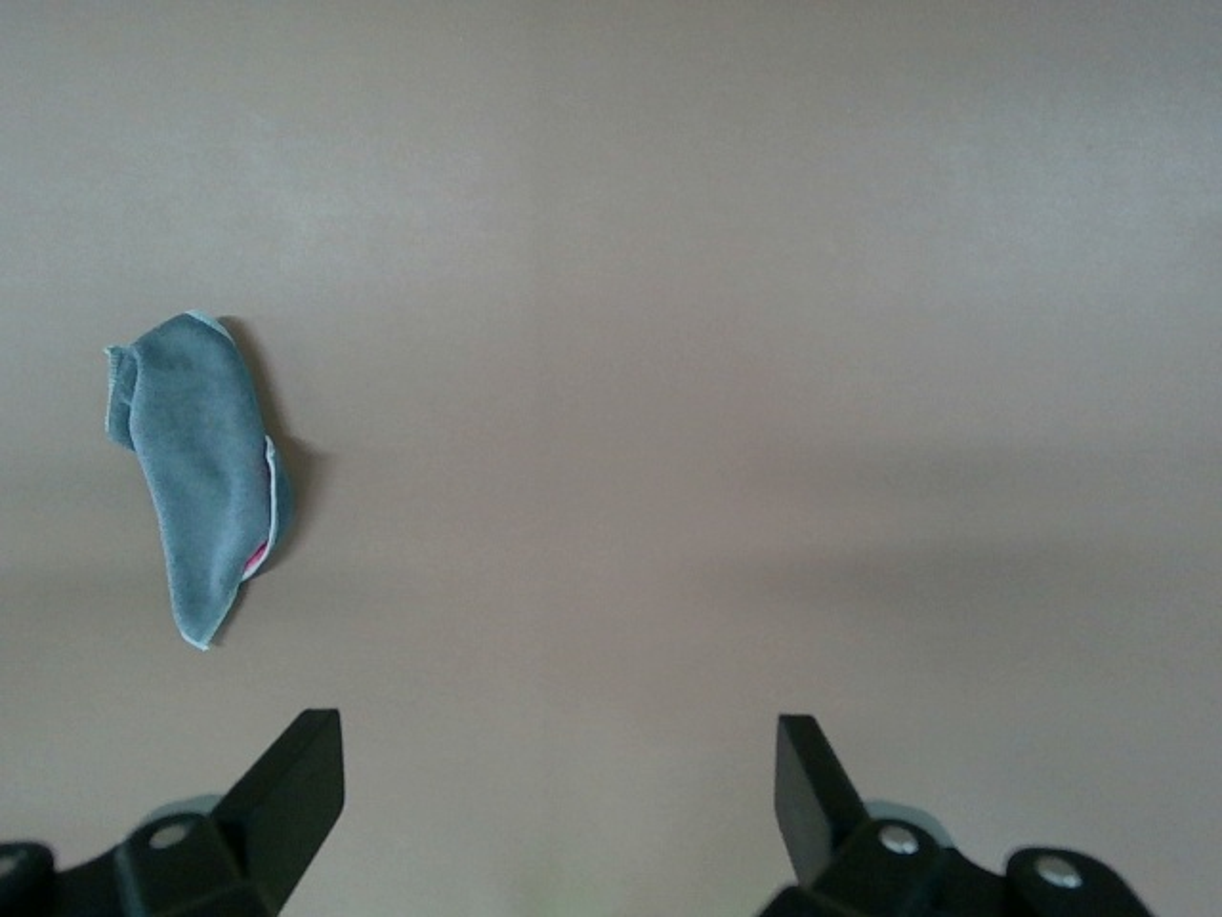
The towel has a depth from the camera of 523 millimetres.
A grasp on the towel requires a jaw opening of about 99 millimetres.
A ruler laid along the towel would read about 196 millimetres.
